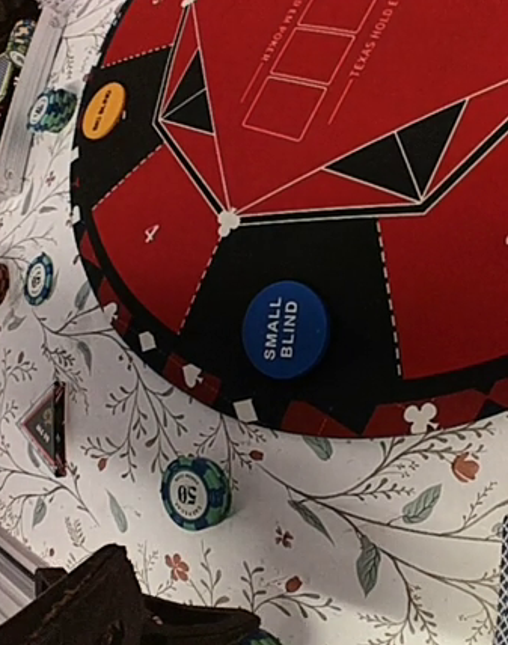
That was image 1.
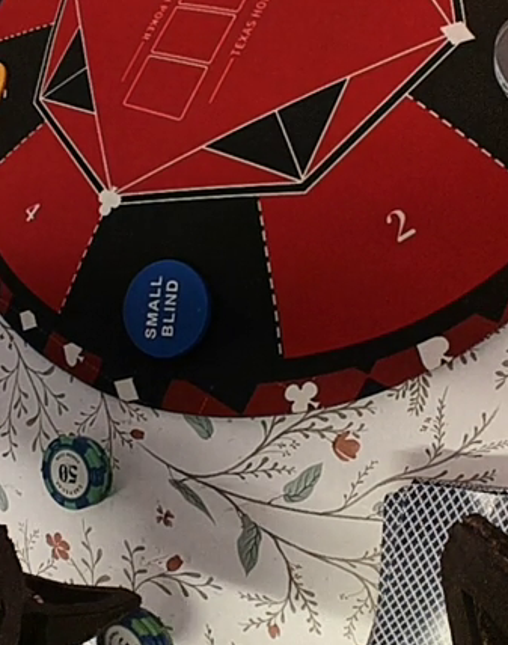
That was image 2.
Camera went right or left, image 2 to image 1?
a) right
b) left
b
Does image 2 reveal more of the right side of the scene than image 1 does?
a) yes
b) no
a
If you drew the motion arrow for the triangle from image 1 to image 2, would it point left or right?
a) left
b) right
a
